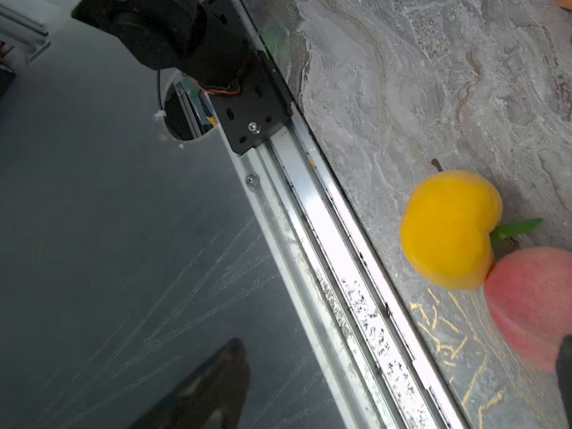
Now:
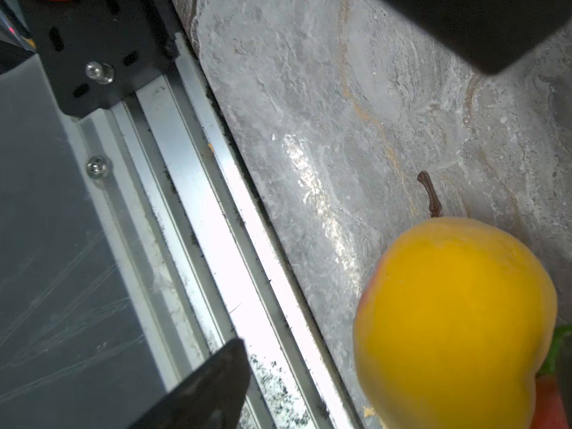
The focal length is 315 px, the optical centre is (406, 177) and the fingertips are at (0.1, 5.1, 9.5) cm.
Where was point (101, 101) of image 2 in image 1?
[252, 144]
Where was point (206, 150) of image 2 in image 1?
[310, 164]
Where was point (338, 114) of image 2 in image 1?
[383, 134]
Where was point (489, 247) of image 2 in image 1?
[465, 177]
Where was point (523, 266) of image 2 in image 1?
[478, 183]
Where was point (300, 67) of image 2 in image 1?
[360, 111]
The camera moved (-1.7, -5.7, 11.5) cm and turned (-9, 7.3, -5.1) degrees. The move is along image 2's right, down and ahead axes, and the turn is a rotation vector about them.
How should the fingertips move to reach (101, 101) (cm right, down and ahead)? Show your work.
Same point in image 1: (252, 144)
Lens distortion: small
Corrected for the turn = (252, 144) rotated by (9, -7.3, 5.1) degrees = (198, 71)
Disparity in x = 198 − 101 = 97 px
Pixels from centre = 198 − 406 = -208 px
Depth = (focal length × move right − pixels from centre × move ahead) ÷ disparity = (315 × (-1.7) − (-208) × 11.5) ÷ 97 = (-535.5 − (-2392)) ÷ 97 = 1856.5 ÷ 97 = 19.1 cm
Right of the camera ≈ -18.5 cm
Down from the camera ≈ -4.3 cm
Offset = (right, down, depth) − fingertips = (-18.5, -4.3, 19.1) − (0.1, 5.1, 9.5) = (-18.6, -9.4, 9.6) cm
Would closing now pinch that exact spot? no
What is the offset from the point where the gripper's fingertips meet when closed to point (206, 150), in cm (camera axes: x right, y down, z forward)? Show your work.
Same point in image 1: (310, 164)
Lens distortion: small
Corrected for the turn = (310, 164) rotated by (9, -7.3, 5.1) degrees = (265, 101)
Disparity in x = 265 − 206 = 59 px
Pixels from centre = 265 − 406 = -141 px
Depth = (focal length × move right − pixels from centre × move ahead) ÷ disparity = (315 × (-1.7) − (-141) × 11.5) ÷ 59 = (-535.5 − (-1621.5)) ÷ 59 = 1086 ÷ 59 = 18.4 cm
Right of the camera ≈ -11.7 cm
Down from the camera ≈ -1.4 cm
Offset = (right, down, depth) − fingertips = (-11.7, -1.4, 18.4) − (0.1, 5.1, 9.5) = (-11.8, -6.5, 8.9) cm
Would closing now pinch that exact spot? no
